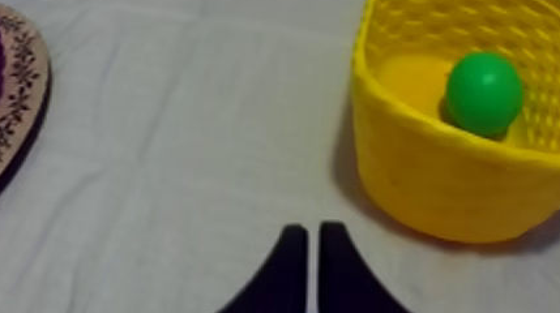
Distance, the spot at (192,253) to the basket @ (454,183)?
~15.4 centimeters
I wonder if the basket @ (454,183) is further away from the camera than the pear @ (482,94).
no
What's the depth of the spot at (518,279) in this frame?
~29.9 centimeters
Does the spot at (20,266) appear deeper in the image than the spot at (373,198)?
no
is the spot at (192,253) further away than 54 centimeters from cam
no
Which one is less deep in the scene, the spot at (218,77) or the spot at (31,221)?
the spot at (31,221)
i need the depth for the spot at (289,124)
~36.7 centimeters
